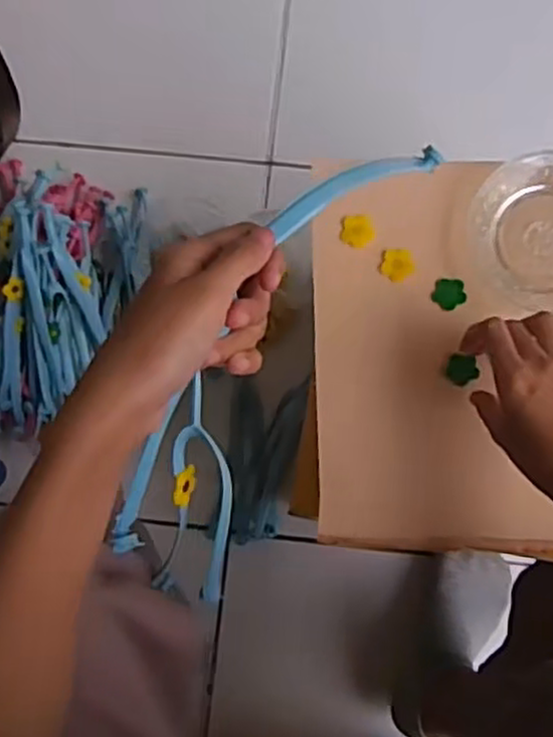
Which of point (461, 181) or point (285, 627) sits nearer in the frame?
point (461, 181)

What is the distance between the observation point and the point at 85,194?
81.1 centimetres

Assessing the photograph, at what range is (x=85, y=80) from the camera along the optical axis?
0.907 metres

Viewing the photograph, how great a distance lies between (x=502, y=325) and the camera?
0.464 m

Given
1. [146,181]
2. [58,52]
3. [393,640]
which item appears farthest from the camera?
[58,52]

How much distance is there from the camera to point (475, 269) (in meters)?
0.538

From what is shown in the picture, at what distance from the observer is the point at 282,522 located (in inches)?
29.26

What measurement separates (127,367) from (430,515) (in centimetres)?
28.3

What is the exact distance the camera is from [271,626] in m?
0.724

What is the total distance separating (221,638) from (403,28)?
71.9cm

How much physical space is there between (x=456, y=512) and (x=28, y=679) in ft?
1.015

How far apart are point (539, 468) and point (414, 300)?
0.166 meters

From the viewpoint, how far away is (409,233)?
0.550 meters

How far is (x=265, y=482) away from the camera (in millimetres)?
750

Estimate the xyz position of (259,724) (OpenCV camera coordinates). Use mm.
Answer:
(-17, 355, 700)

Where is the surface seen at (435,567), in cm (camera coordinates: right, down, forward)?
(15.7, 19.6, 70.2)

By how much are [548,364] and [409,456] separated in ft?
0.410

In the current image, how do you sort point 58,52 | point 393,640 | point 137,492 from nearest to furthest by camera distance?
point 137,492
point 393,640
point 58,52

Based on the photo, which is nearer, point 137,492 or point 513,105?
point 137,492

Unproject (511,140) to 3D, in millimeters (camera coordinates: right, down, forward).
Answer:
(275, -264, 887)

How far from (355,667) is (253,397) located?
0.949 ft

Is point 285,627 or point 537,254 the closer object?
point 537,254

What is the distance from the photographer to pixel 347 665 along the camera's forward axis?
0.698 meters
